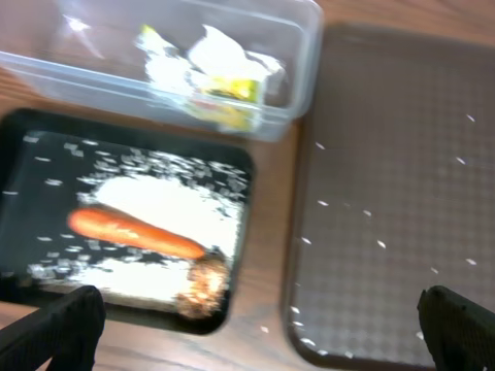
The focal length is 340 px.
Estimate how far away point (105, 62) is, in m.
0.405
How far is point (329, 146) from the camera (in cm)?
39.8
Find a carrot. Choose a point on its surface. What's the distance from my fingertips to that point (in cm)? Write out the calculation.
Where the fingertips would meet: at (260, 304), depth ≈ 9.5 cm
Carrot: at (100, 225), depth ≈ 33.1 cm
Ahead = object depth - fingertip depth = 33.1 - 9.5 = 23.6 cm
Right of the fingertips ≈ -16.2 cm
Down from the fingertips ≈ 0.5 cm
Straight-line distance = √(ahead² + right² + down²) = √(23.6² + (-16.2)² + 0.5²) = 28.6 cm
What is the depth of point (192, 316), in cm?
32.8
